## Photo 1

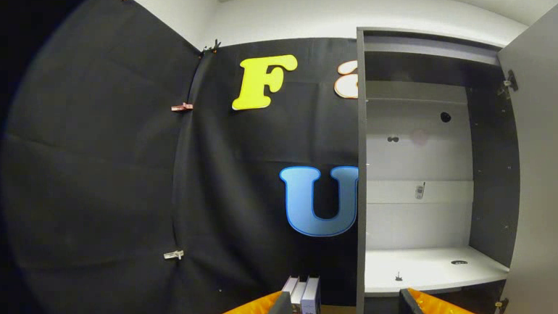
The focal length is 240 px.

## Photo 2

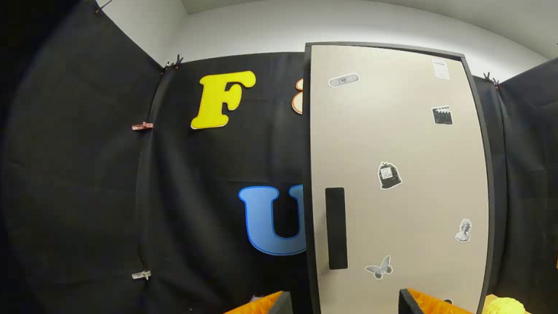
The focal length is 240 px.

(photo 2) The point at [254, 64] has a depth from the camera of 102.5 centimetres.
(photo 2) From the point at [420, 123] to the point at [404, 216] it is 20.0 centimetres.
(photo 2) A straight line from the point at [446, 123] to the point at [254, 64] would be 90.5 centimetres long.
